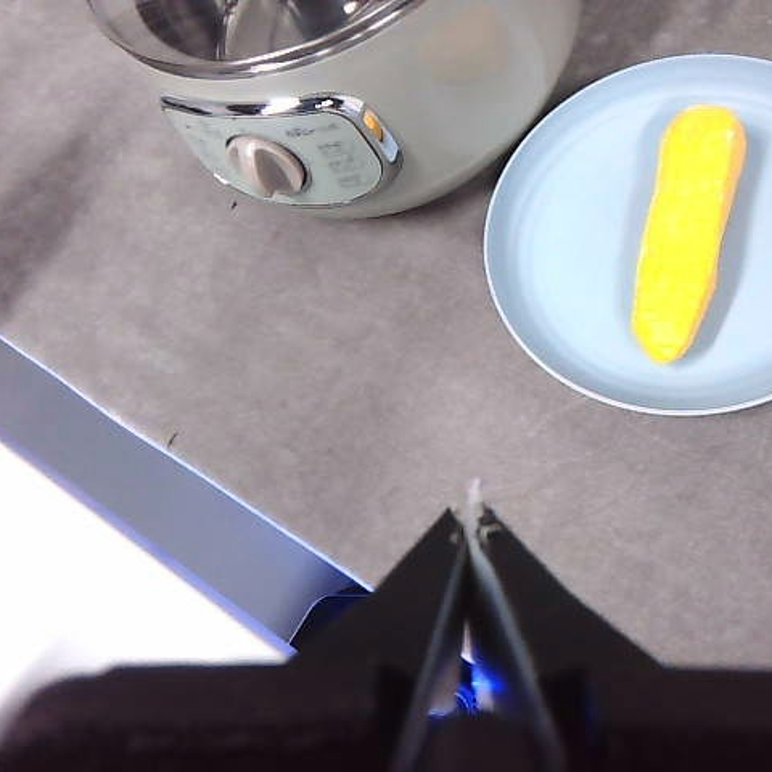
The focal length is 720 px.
Q: If you traced a finger across the picture starting from its right side, would it hit the corn after the steamer?
A: no
Q: If the arm must approach the corn from the side without crossing over the steamer in the image, should it come from the right or left?
A: right
